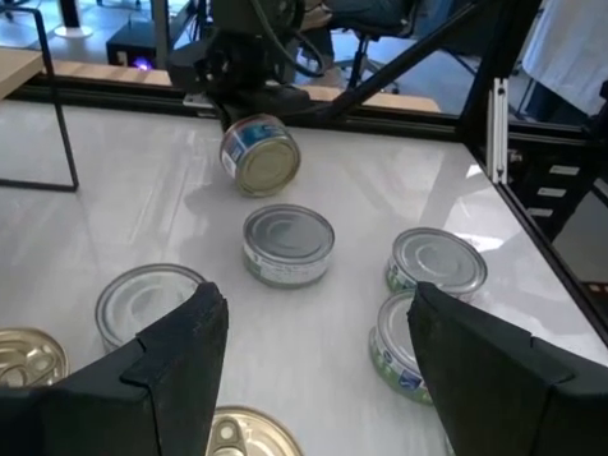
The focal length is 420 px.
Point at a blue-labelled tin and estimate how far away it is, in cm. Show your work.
Location: (261, 155)
Edges: (235, 121), (283, 186)
Size in the image = √((283 − 235)² + (186 − 121)²) = 81 px
True size ≈ 8.9 cm
Distance from the camera = focal length × true size / size in the image = 420 × 8.9 / 81 = 46.1 cm
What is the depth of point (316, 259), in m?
0.37
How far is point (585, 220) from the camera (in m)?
2.09
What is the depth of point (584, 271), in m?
1.77
